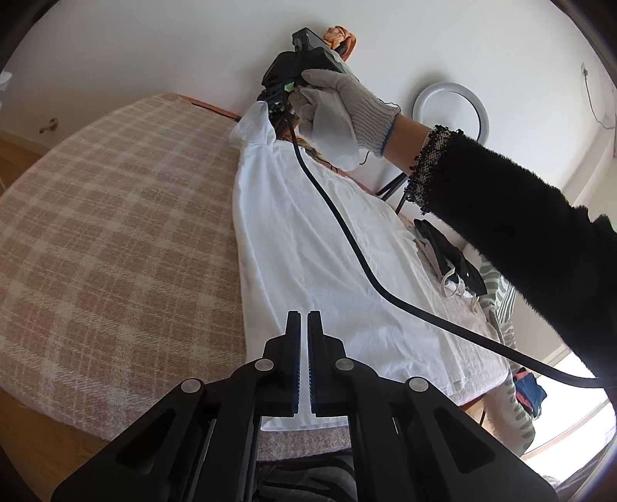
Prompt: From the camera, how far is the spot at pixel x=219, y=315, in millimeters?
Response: 153 millimeters

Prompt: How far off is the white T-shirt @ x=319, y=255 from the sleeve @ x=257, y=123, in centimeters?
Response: 24.4 centimeters

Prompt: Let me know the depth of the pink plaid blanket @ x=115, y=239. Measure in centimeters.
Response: 13.5 centimeters

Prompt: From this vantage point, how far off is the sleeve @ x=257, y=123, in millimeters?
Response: 337 millimeters

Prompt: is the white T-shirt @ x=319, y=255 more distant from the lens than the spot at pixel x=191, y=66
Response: No

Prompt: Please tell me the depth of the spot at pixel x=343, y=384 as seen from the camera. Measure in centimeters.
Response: 7.1 centimeters

